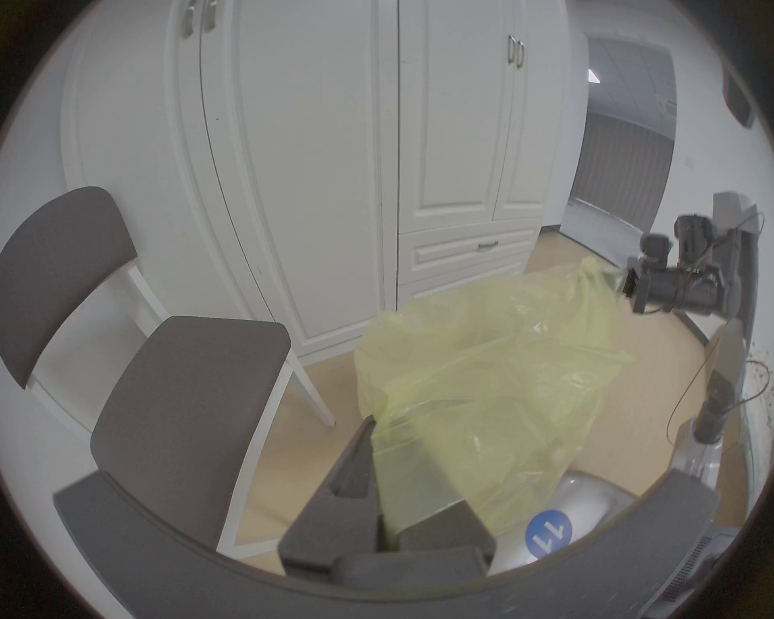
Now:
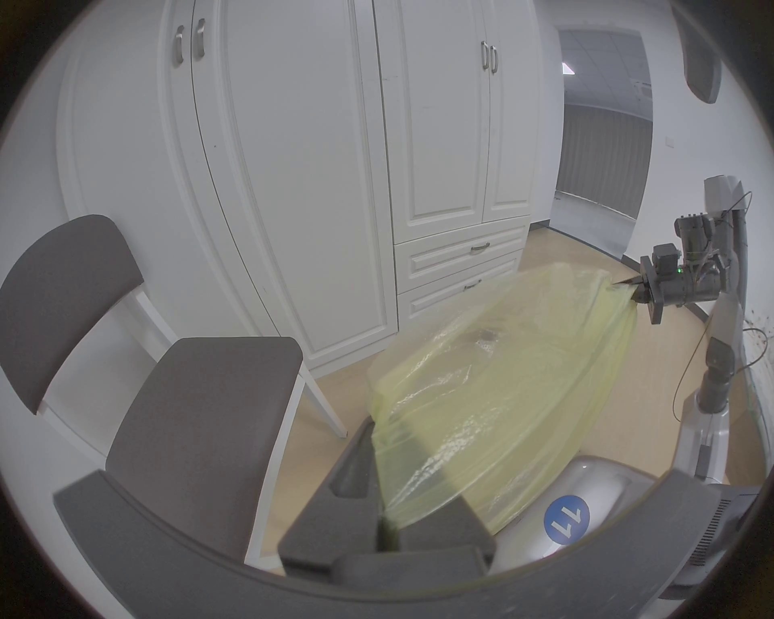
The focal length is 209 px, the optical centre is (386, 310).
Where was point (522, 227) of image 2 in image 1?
[533, 229]
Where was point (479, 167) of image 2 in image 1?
[495, 162]
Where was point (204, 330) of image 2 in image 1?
[197, 308]
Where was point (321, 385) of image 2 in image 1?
[310, 372]
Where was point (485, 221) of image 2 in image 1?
[495, 219]
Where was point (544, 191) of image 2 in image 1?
[558, 195]
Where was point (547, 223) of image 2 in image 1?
[558, 227]
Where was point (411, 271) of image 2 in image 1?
[414, 263]
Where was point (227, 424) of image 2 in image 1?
[207, 409]
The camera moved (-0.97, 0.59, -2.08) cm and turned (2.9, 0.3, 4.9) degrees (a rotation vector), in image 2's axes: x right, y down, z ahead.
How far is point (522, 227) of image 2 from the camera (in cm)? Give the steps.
In image 1: (533, 229)
Lens distortion: too large to triangulate
Depth ≈ 87.1 cm
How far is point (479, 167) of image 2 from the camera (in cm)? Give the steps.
In image 1: (495, 162)
Lens distortion: too large to triangulate
Depth ≈ 58.3 cm
